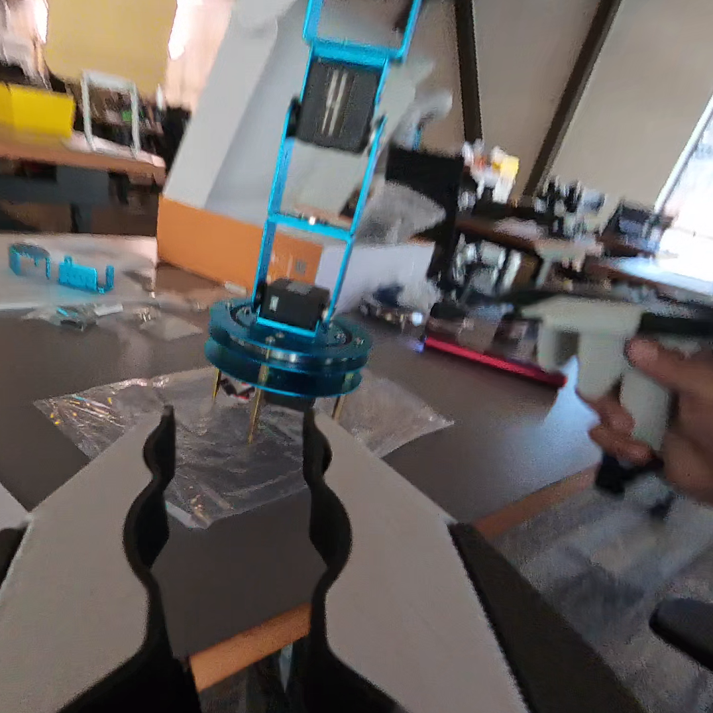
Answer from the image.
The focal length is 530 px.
The camera sees the point at 531,490 at a depth of 420 millimeters.
The camera sees the point at 53,657 at a depth of 57 millimeters.
The camera sees the point at 197,699 at a depth of 199 millimeters.
The camera sees the point at 85,48 at a depth of 1351 millimeters.
The camera sees the point at 427,611 at a depth of 75 millimeters.
The camera sees the point at 667,258 at a depth of 4785 millimeters.
The actual distance between the point at 197,699 and the point at 531,490 is close to 297 millimeters.
The depth of the point at 564,372 is 706 millimeters.
